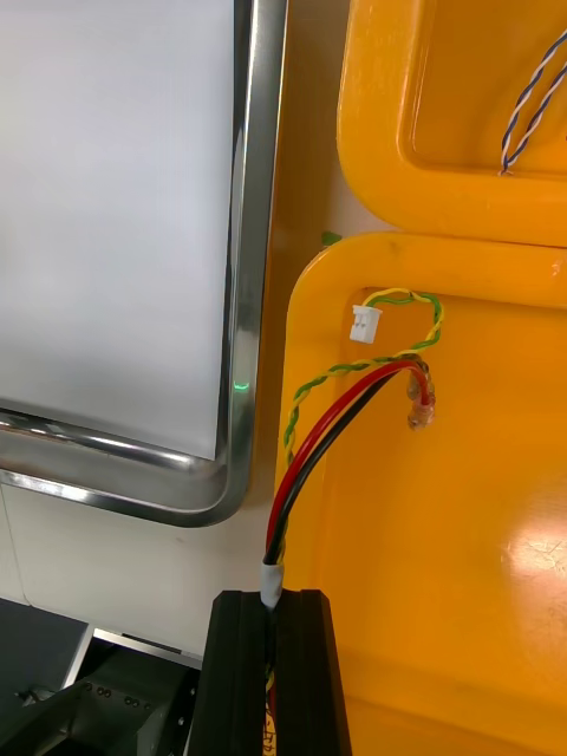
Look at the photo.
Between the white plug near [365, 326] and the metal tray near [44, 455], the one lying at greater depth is the metal tray.
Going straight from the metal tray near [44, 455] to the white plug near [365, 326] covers 0.20 meters.
